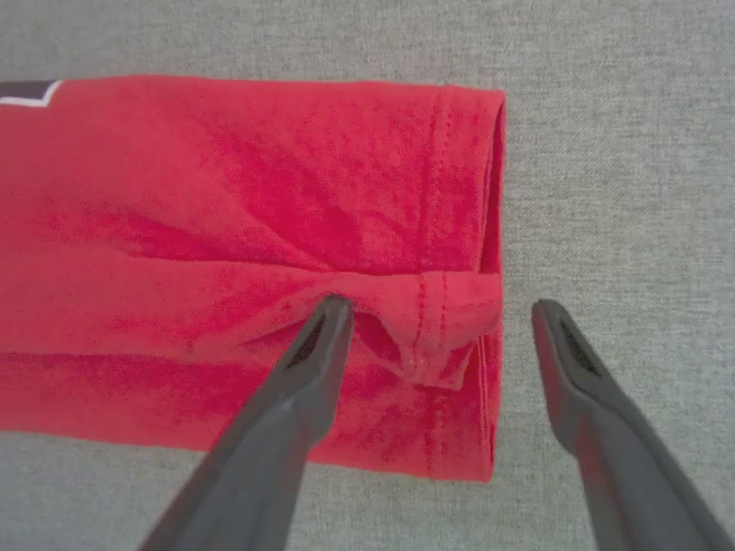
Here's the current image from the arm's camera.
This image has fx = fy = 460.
[request] What distance separates point (61, 125) from the camera in cm?
[reply] 15.9
[request] I'm checking: point (444, 223) further than 9.2 centimeters from the camera?
[reply] Yes.
[request] Can you tell me which is farther away, point (319, 179) or point (177, 448)?
[reply] point (177, 448)
[request] depth from camera for point (528, 191)
Report lengths in cm.
[reply] 13.0
[request] How much distance separates the camera from point (730, 108) in cm?
[reply] 11.6
[request] Along the viewing direction, how far away is point (733, 408) in cm?
[reply] 11.8
